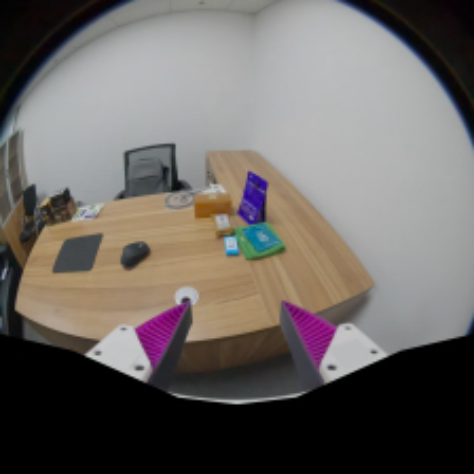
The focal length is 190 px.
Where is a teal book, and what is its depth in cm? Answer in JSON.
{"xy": [263, 244], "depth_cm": 63.0}
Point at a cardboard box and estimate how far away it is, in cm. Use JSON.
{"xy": [210, 206], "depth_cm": 73.9}
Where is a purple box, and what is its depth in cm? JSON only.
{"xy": [254, 197], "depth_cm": 70.5}
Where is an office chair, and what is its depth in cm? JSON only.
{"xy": [149, 168], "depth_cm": 114.9}
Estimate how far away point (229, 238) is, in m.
0.656
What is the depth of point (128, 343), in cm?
7.8
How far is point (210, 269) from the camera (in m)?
0.570
